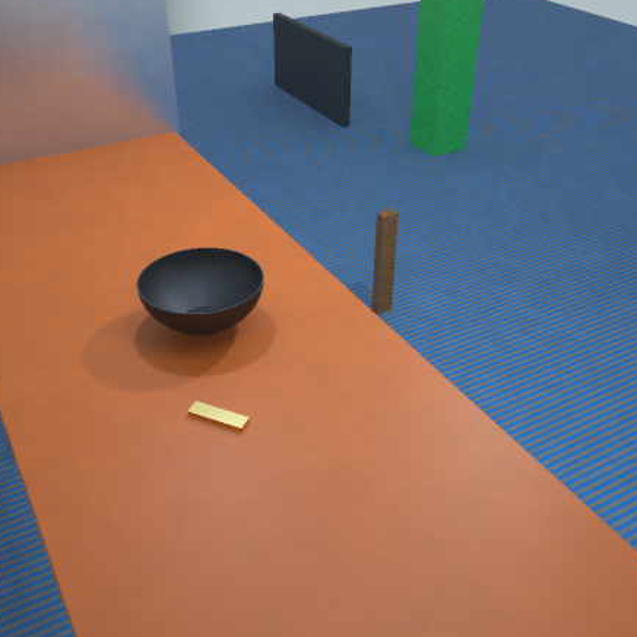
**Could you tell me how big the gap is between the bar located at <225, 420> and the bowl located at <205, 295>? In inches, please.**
4

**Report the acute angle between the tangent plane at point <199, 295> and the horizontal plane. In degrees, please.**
37

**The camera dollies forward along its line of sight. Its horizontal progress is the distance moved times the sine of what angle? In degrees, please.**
55

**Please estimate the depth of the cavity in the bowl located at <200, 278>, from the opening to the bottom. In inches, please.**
3

